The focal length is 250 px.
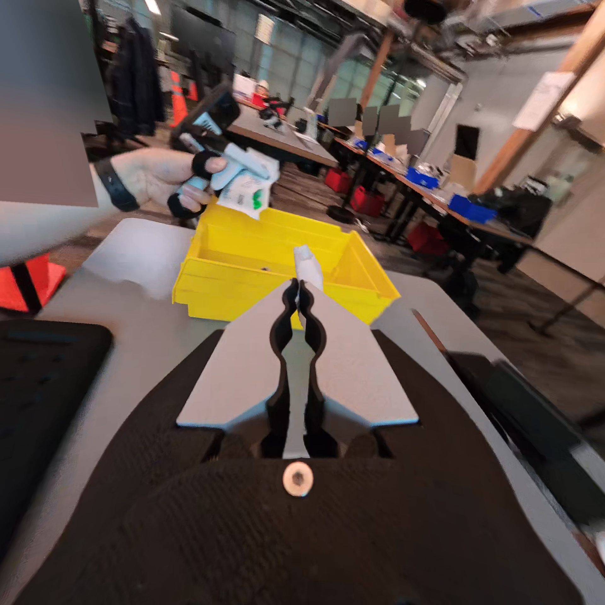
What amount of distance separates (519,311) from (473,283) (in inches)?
46.62

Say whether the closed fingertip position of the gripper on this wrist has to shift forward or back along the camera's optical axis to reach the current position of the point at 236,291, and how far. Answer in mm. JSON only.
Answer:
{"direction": "forward", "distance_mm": 162}

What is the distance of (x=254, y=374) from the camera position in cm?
7.8

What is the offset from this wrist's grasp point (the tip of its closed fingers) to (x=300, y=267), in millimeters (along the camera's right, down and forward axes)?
(0, -9, 10)

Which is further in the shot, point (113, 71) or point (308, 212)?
point (308, 212)

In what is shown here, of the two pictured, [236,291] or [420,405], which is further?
[236,291]

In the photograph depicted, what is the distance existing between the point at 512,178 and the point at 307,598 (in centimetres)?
687.9

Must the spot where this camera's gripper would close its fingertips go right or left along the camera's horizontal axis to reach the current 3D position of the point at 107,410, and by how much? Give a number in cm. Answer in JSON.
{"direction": "left", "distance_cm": 17.5}

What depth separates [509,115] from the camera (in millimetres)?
4698

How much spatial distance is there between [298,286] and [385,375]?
69mm

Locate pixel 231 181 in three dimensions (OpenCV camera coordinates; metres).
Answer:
(-0.093, -0.160, 0.335)

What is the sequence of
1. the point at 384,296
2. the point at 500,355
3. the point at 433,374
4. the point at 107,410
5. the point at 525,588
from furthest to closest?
the point at 500,355, the point at 433,374, the point at 384,296, the point at 107,410, the point at 525,588

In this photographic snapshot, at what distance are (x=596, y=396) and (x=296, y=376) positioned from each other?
2.822 m

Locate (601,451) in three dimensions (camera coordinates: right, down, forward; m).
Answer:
(1.711, 0.853, 1.451)

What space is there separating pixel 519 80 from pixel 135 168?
7.075 m

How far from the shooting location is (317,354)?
90 millimetres

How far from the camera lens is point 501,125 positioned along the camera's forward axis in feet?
15.865

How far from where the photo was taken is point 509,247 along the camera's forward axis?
7.978ft

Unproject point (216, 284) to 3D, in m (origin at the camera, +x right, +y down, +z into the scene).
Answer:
(-0.102, -0.022, 0.302)

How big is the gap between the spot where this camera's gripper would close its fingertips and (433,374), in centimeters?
35.9

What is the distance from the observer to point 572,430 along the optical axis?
320mm

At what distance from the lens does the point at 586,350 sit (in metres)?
2.532

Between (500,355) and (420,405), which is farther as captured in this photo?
(500,355)

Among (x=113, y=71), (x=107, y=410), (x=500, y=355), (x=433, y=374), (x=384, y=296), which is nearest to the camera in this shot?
(x=107, y=410)

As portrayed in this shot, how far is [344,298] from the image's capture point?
348 mm

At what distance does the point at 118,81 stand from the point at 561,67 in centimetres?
392.7

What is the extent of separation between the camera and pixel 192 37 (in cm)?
499.9
